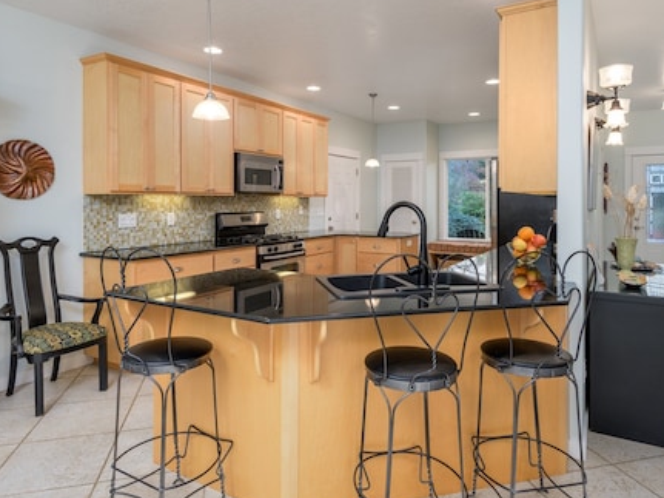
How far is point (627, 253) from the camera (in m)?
3.324
